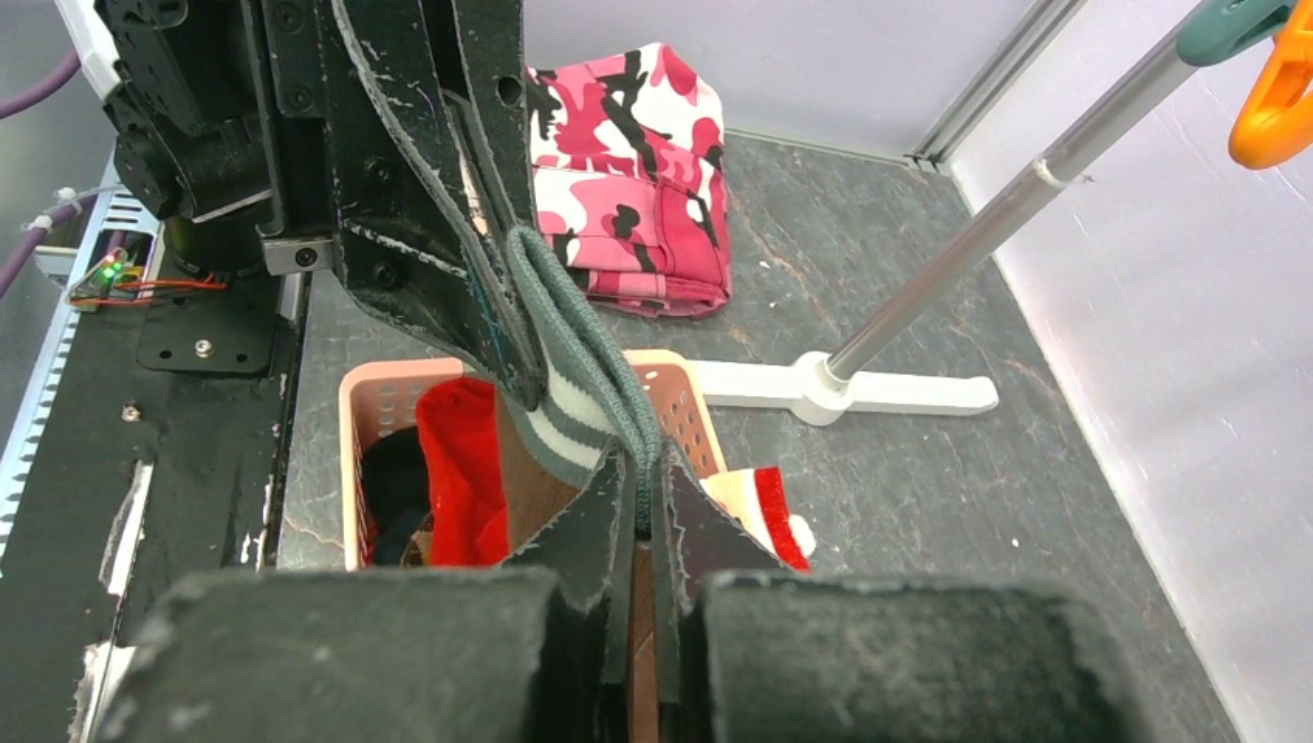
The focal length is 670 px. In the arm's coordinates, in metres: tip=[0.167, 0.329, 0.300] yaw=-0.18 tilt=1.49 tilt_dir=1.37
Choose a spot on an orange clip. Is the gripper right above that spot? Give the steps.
Orange clip: pixel (1273, 124)
Spot straight below the gripper: (476, 676)
Offset right in the image ≈ 0.124 m
Offset up in the image ≈ 0.065 m
Image right, in the arm's axes = (cos(yaw), sin(yaw)) = (cos(-0.18), sin(-0.18)) = (0.984, -0.179)
Image up, in the arm's axes = (-sin(yaw), cos(yaw)) = (0.179, 0.984)
Move = offset right · image right + offset up · image up = 0.124 · (0.984, -0.179) + 0.065 · (0.179, 0.984) = (0.134, 0.042) m
New position = tip + move = (0.167, 0.329) + (0.134, 0.042) = (0.301, 0.371) m
Distance to move = √(0.134² + 0.042²) = 0.140 m
Lined up (within 0.02 m)? 0.140 ≥ 0.02, so no
